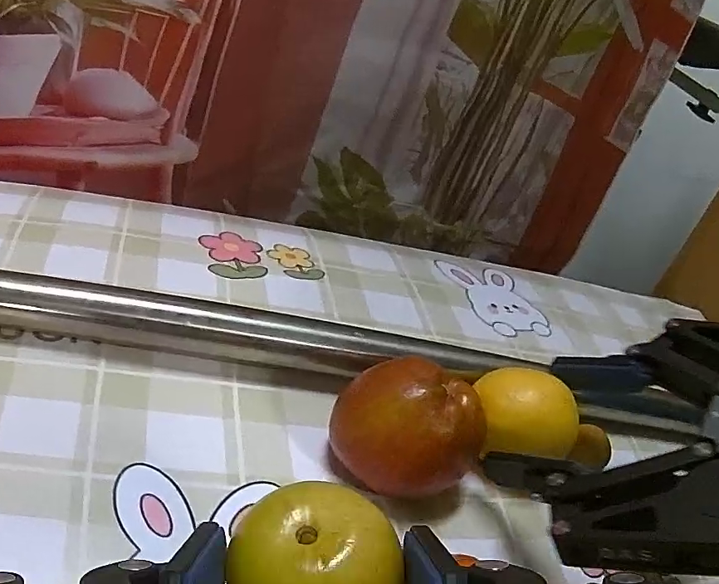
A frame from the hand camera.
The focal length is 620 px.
Ranking pixel [100, 421] and pixel [105, 139] by depth, the farther comes out as pixel [105, 139].
Of pixel [681, 165] and pixel [122, 280], nearest the camera position is pixel [122, 280].
Seen from the camera, pixel [636, 93] lies at a depth of 666 millimetres.
The distance from the camera to pixel [550, 231] is 753 millimetres.
